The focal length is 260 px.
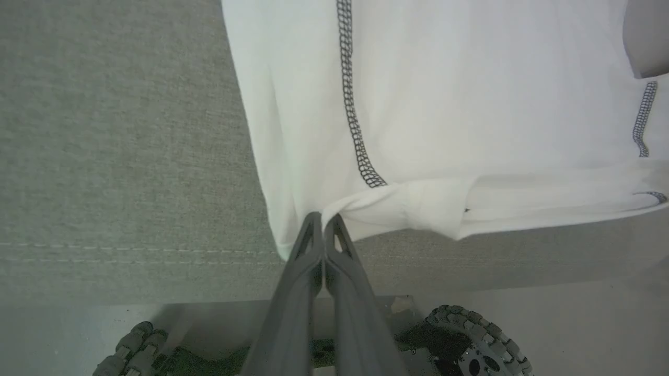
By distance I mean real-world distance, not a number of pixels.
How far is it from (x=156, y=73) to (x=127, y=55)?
1.4cm

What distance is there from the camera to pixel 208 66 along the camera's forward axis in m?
0.110

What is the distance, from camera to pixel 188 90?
104 millimetres

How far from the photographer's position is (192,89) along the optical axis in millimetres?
104

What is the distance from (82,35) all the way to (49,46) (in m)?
0.014

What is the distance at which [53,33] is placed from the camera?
9.8cm

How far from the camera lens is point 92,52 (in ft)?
0.308

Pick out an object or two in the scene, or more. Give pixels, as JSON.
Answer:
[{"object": "sleeve cuff", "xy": [434, 201]}]

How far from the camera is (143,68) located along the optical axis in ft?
0.327

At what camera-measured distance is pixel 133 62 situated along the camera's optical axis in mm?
99

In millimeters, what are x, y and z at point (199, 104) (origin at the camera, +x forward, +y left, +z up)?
(103, 53, 31)

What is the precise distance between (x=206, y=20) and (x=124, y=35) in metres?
0.037

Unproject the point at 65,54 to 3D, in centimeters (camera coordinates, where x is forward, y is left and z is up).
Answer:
(9.1, 10.1, 4.9)

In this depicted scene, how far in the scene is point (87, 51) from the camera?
9.3cm
